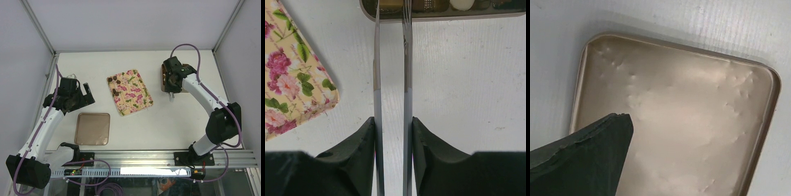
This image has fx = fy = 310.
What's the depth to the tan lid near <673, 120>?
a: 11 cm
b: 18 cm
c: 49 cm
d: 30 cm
d: 30 cm
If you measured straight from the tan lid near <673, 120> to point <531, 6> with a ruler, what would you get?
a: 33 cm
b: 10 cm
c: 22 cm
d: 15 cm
d: 15 cm
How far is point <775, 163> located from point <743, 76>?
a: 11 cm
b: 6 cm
a: 11 cm
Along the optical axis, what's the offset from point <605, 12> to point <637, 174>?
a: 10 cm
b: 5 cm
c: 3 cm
b: 5 cm
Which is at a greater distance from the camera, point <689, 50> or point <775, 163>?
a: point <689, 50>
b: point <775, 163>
b: point <775, 163>
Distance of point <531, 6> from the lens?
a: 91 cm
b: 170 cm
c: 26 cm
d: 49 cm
c: 26 cm
